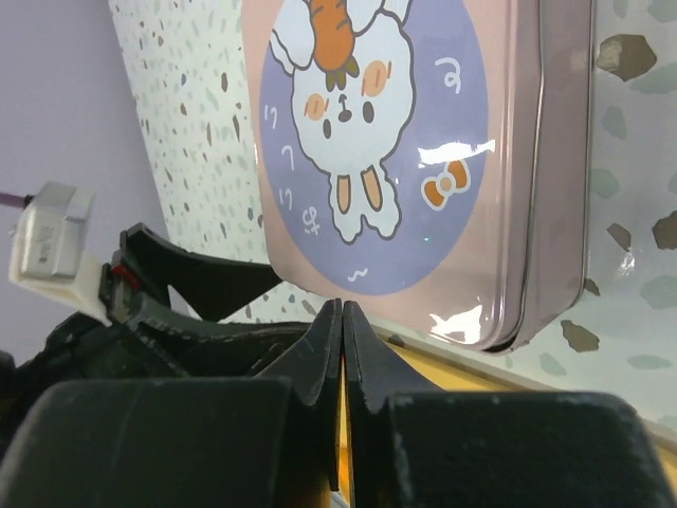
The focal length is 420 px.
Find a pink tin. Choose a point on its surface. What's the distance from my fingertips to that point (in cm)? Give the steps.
Where the fingertips would meet: pixel (343, 310), depth ≈ 14.9 cm
Pink tin: pixel (421, 124), depth ≈ 16.7 cm
Ahead = object depth − fingertip depth = 16.7 − 14.9 = 1.8 cm
Right of the fingertips ≈ 3.1 cm
Down from the fingertips ≈ -7.3 cm
Straight-line distance = √(ahead² + right² + down²) = √(1.8² + 3.1² + (-7.3)²) = 8.1 cm
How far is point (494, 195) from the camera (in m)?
0.149
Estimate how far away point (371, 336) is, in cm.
10.7
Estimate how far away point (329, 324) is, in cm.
11.6
